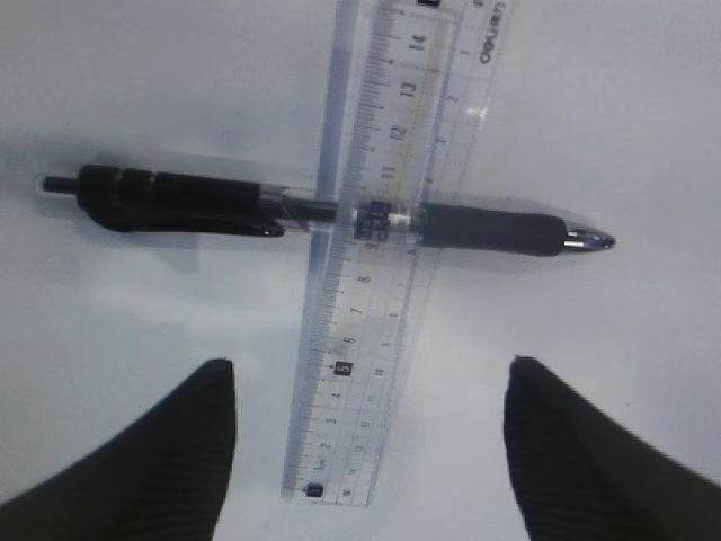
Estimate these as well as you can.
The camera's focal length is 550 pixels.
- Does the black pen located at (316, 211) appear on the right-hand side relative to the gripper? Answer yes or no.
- No.
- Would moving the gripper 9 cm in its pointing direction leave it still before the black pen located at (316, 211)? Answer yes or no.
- No.
